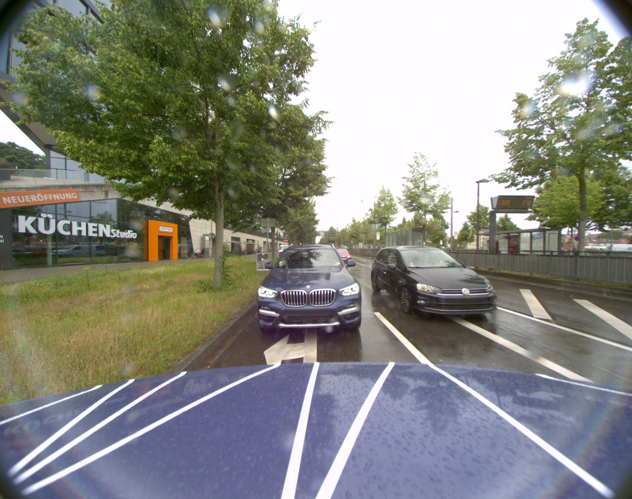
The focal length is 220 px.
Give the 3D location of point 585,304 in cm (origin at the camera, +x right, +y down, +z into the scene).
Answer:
(728, 142, 602)

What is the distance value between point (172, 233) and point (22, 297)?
68.9 feet

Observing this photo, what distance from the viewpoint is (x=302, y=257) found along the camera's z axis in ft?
17.2

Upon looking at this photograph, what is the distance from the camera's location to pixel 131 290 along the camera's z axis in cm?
730

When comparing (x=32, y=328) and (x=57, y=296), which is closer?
(x=32, y=328)

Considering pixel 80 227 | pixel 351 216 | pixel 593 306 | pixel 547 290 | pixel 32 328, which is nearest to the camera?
pixel 32 328

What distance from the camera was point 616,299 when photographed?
5.87 meters

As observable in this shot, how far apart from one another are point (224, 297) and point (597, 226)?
3986 centimetres

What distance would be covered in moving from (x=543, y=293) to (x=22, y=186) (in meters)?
26.4

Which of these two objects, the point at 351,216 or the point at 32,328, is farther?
the point at 351,216

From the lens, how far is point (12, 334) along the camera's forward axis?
11.3 ft

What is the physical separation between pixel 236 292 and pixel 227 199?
300 centimetres

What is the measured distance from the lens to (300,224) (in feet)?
110

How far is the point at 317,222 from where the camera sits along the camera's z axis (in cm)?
3636

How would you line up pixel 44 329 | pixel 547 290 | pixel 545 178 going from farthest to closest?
pixel 545 178 → pixel 547 290 → pixel 44 329

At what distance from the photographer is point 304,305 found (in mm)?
3351

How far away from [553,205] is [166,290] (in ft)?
89.4

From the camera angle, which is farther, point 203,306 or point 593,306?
point 593,306

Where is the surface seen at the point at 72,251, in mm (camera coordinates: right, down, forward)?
(-30243, -38, 27454)

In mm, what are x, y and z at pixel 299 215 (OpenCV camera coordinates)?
(-2630, -5524, 33554)

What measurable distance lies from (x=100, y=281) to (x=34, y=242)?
2420 centimetres

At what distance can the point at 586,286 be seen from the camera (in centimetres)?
674

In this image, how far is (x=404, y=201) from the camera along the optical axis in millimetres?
16933
